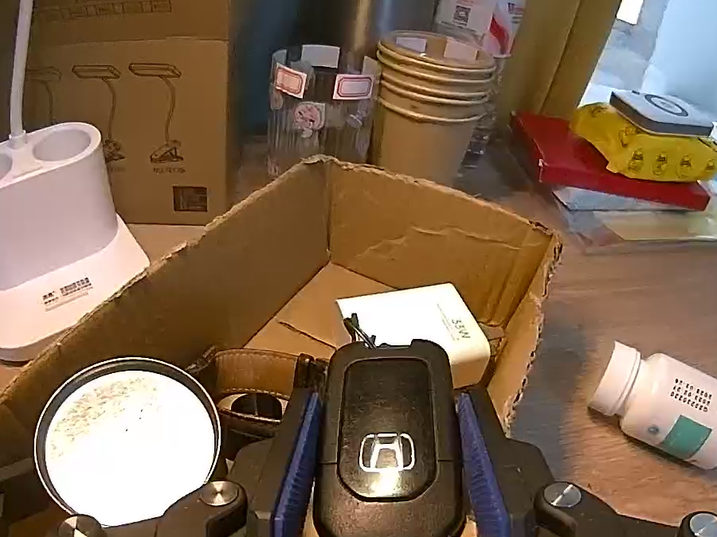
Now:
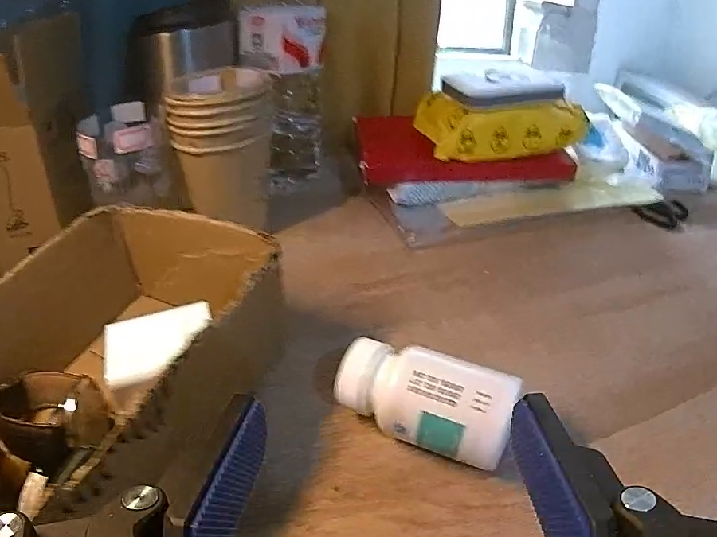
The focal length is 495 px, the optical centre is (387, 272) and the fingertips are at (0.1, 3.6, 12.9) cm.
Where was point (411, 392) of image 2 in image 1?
[673, 398]
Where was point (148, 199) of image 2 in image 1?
[354, 156]
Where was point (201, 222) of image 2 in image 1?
[452, 196]
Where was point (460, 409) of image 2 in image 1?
[709, 415]
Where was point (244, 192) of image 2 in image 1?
[450, 168]
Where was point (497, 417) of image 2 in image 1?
out of view
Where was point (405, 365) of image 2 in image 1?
[665, 372]
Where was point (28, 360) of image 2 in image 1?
[216, 332]
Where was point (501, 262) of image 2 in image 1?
[661, 279]
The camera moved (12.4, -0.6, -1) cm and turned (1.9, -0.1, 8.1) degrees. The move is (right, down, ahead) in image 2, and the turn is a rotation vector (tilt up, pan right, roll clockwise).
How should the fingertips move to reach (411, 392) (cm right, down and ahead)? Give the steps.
Same point in image 1: (673, 398)
Lens distortion: too large to triangulate
Depth by eye: about 19.5 cm
Right of the camera = (x - centre x) * depth / focal length = (411 - 387) * 19.5 / 495 = 0.9 cm
Down from the camera = (y - centre y) * depth / focal length = (392 - 272) * 19.5 / 495 = 4.7 cm
Offset = (right, down, depth) - fingertips = (0.9, 4.7, 19.5) - (0.1, 3.6, 12.9) = (0.8, 1.1, 6.6) cm
Between the fingers? no
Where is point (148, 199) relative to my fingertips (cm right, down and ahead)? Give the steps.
Same point in image 1: (354, 156)
Lens distortion: too large to triangulate
Depth by eye: about 28.9 cm
Right of the camera: about -15.4 cm
Down from the camera: about -4.7 cm
Offset = (right, down, depth) - fingertips = (-15.4, -4.7, 28.9) - (0.1, 3.6, 12.9) = (-15.5, -8.3, 16.0) cm
Between the fingers? no
